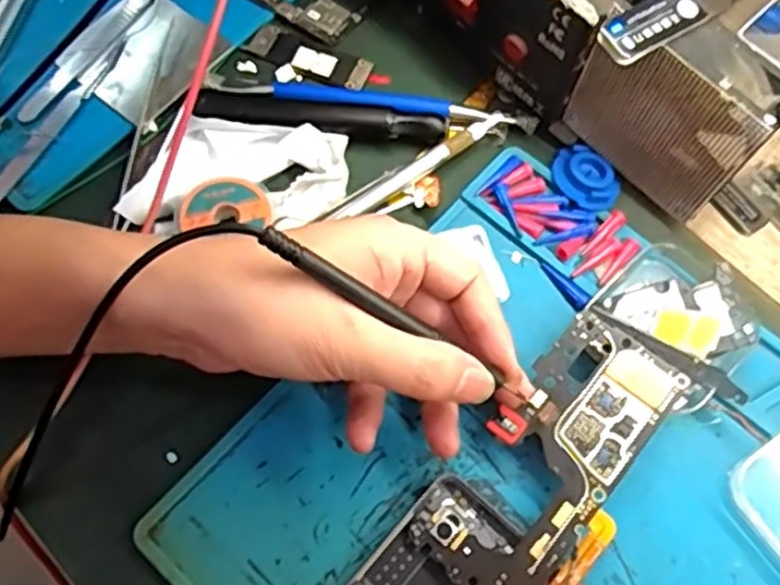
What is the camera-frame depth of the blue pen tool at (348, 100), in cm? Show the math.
Edge pixels: (206, 82), (488, 117)
Real size parallel to the image plane ~ 14.3 cm
Size in pixels = sqrt((488 - 206)**2 + (117 - 82)**2) = 284 px
Focal length ~ 740 px
Distance from the camera = focal length * real size / size in pixels = 740 * 14.3 / 284 = 37.3 cm
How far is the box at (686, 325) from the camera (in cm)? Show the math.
Edge pixels: (631, 262), (745, 400)
Real size parallel to the image plane ~ 7.9 cm
Size in pixels = sqrt((745 - 631)**2 + (400 - 262)**2) = 179 px
Distance from the camera = focal length * real size / size in pixels = 740 * 7.9 / 179 = 32.7 cm
